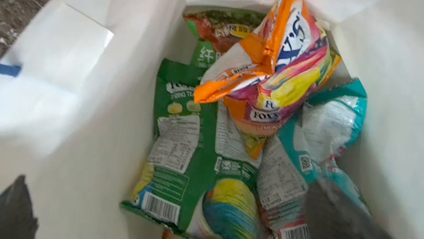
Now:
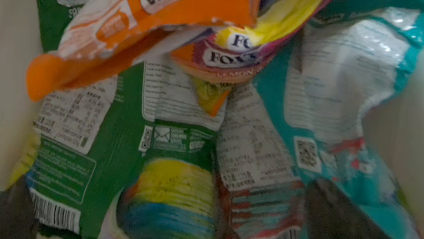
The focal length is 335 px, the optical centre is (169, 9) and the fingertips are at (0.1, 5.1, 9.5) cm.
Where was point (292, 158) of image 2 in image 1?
[299, 171]
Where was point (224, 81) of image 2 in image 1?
[261, 133]
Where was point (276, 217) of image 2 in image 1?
[294, 215]
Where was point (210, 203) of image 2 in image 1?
[255, 213]
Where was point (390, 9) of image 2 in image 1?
[344, 96]
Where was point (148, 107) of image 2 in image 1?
[219, 148]
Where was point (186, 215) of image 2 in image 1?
[241, 214]
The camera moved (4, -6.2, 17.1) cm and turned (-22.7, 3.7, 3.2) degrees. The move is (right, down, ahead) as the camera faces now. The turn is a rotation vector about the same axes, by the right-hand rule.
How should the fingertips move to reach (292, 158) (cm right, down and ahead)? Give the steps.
Match in image 1: (299, 171)
Lens distortion: small
With the camera's turn undone = (299, 171) rotated by (22.7, -3.7, -3.2) degrees = (268, 20)
Shift in y = 20 - 158 = -138 px
Pixels from centre = 20 - 9 = 11 px
Depth = (focal length * move down - pixels from centre * move ahead) / shift = (335 * (-6.2) - 11 * 17.1) / (-138) = (-2077 - 188.1) / (-138) = -2265.1 / (-138) = 16.4 cm
Right of the camera: about 6.0 cm
Down from the camera: about 6.8 cm
From the fingertips = (right, down, depth) - fingertips = (6.0, 6.8, 16.4) - (0.1, 5.1, 9.5) = (5.9, 1.7, 6.9) cm
Would closing now pinch that exact spot? no
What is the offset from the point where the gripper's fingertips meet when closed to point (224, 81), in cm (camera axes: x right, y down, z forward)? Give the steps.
Match in image 1: (261, 133)
Lens distortion: small, but non-square pixels can throw off triangulation
Depth by eye: about 17.5 cm
Right of the camera: about 2.9 cm
Down from the camera: about 3.5 cm
From the fingertips = (right, down, depth) - fingertips = (2.9, 3.5, 17.5) - (0.1, 5.1, 9.5) = (2.8, -1.6, 8.0) cm
Would closing now pinch that exact spot? no
